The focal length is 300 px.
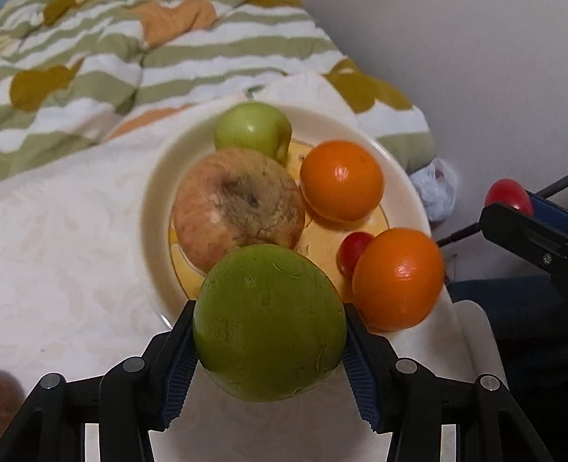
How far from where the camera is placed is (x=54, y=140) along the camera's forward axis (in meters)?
0.322

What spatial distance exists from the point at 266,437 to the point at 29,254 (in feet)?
0.662

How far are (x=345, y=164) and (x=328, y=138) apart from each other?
2.37 inches

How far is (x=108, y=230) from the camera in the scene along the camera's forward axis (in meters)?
0.178

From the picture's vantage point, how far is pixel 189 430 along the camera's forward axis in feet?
0.466

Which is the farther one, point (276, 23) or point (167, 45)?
point (276, 23)

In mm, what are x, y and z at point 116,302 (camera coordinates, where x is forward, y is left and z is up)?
(161, 104, -45)

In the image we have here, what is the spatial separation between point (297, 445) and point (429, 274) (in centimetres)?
13.1

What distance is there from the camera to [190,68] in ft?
1.729

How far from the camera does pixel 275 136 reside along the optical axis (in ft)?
0.600

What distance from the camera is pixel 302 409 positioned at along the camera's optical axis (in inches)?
6.45

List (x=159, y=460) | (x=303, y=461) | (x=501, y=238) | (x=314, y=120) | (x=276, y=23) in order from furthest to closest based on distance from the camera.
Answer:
1. (x=276, y=23)
2. (x=314, y=120)
3. (x=303, y=461)
4. (x=159, y=460)
5. (x=501, y=238)

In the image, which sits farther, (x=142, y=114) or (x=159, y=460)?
(x=142, y=114)

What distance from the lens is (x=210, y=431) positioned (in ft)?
0.476

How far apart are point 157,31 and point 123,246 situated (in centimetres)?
59.3

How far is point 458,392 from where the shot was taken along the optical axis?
64mm

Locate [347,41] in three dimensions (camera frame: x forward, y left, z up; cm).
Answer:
(81.1, -21.2, 61.2)

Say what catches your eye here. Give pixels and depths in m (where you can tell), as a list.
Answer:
- small red fruit (353,251)
- pale floral cloth (31,251): 0.154 m
- small green apple (252,129): 0.176 m
- large green fruit (268,351): 0.078 m
- big blotchy apple (239,208): 0.134 m
- cream plate (157,197): 0.173 m
